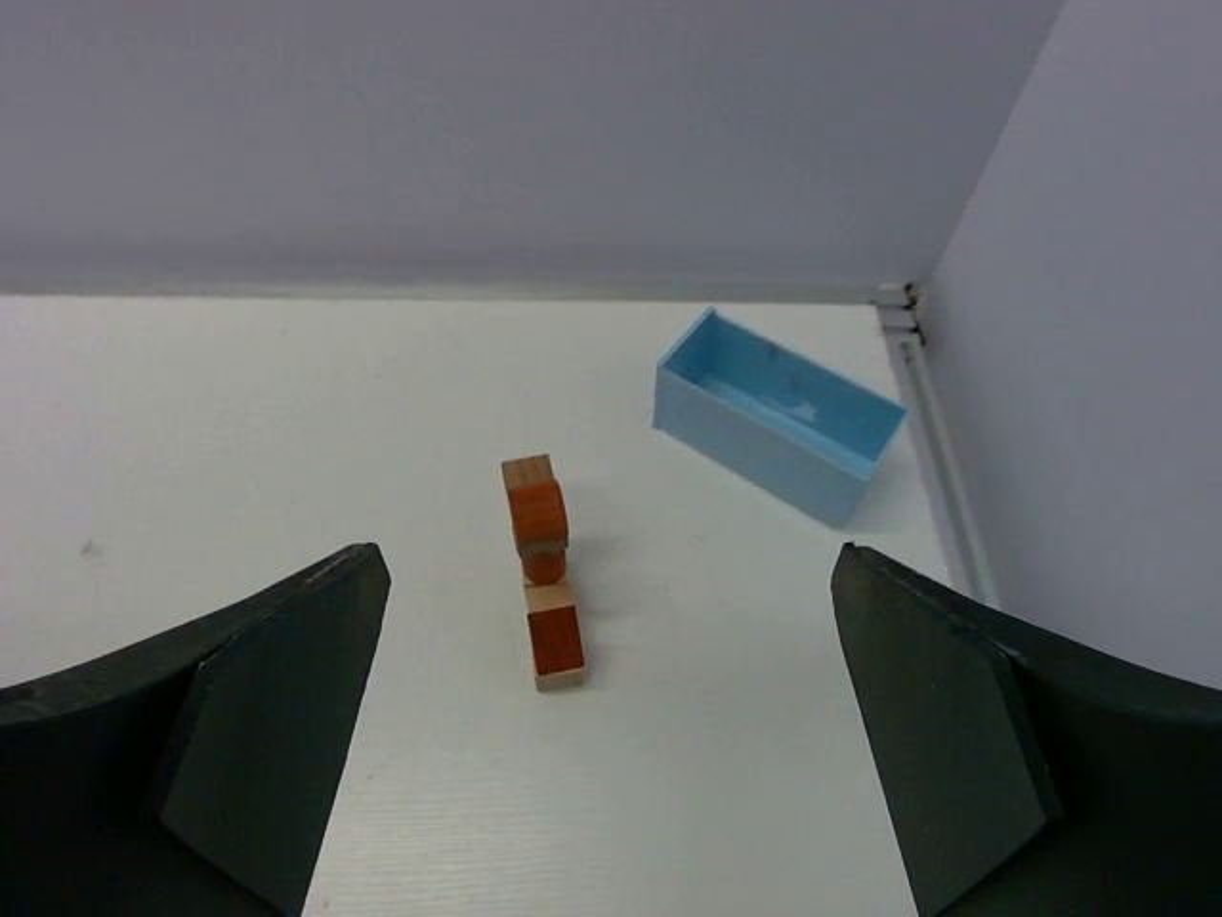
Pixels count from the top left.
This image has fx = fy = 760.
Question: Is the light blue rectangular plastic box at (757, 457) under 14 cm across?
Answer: Yep

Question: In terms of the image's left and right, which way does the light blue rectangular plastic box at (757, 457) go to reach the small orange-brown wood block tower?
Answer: left

